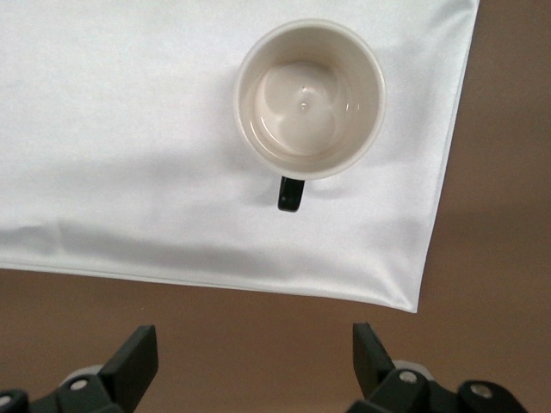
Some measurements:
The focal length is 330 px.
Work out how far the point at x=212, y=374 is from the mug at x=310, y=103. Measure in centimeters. about 30.0 cm
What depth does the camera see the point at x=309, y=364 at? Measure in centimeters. about 35.5 cm
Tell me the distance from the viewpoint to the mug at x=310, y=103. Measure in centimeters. about 28.7 cm
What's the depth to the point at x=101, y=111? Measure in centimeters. about 29.5 cm
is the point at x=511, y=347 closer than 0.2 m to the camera nope
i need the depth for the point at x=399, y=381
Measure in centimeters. about 10.3 cm
